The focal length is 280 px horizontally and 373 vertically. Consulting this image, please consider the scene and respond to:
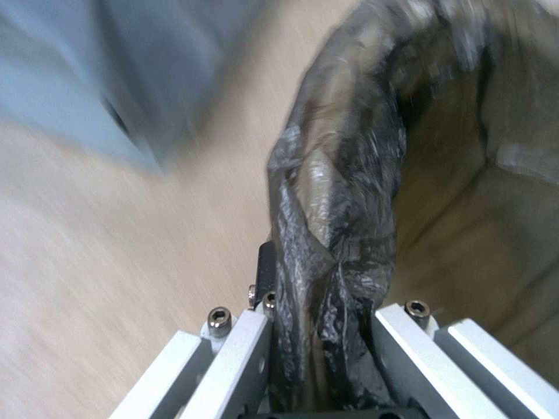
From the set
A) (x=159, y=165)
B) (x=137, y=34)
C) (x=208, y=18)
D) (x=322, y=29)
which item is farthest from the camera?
(x=322, y=29)

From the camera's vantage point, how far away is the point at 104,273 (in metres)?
0.424

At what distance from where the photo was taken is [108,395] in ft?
1.146

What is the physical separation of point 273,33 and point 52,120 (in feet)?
1.590

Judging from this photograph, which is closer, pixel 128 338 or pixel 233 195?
pixel 128 338

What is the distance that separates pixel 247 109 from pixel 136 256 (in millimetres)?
296

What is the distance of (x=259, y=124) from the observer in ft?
1.824

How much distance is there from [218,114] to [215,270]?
0.264 meters

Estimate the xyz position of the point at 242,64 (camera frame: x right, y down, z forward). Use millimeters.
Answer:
(-80, -257, 646)

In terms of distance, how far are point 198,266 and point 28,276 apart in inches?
10.08

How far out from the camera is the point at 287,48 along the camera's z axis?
66.8 centimetres

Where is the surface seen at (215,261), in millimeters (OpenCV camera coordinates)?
(-93, 53, 426)

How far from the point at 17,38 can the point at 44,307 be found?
281 millimetres

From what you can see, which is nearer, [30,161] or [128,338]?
[128,338]

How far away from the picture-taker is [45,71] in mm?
413

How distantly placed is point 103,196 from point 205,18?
0.928ft

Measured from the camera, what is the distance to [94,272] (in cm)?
42.6

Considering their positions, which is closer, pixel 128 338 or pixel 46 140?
pixel 128 338

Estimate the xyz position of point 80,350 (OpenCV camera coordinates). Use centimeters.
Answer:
(-26.2, 13.6, 37.5)

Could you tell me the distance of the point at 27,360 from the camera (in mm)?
370

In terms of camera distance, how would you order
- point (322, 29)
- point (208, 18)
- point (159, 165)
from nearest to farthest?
point (208, 18), point (159, 165), point (322, 29)

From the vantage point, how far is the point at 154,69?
35.5cm

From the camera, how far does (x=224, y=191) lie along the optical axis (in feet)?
1.590
